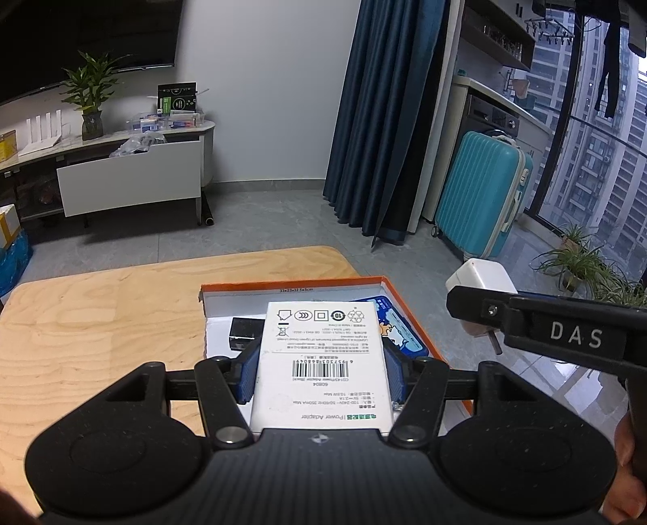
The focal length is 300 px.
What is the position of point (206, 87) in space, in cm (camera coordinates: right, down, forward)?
(-54.0, -89.7, 113.6)

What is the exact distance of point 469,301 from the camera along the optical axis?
161 mm

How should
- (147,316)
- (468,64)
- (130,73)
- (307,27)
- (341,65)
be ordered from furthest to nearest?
(468,64)
(341,65)
(307,27)
(130,73)
(147,316)

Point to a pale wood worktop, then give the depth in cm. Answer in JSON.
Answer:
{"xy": [101, 323], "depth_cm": 27.1}

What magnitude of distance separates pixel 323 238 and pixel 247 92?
32.28 inches

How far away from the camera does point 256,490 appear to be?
43 millimetres

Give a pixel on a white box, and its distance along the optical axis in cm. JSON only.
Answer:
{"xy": [324, 364], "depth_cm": 12.5}

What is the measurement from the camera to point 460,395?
90 millimetres

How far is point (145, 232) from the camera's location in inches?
43.81

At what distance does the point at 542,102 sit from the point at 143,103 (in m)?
2.745

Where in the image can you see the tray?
(291, 285)

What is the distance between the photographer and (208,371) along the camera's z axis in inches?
3.62

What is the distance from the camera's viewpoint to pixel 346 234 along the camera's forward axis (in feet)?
4.450

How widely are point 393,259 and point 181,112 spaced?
1.132m

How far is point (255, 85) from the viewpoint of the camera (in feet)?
4.029

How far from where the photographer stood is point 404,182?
46.82 inches

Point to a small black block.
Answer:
[245, 333]

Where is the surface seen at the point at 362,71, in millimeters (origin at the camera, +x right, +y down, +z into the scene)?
(195, -984, 1184)

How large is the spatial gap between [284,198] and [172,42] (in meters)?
1.021

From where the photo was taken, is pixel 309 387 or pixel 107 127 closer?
pixel 309 387
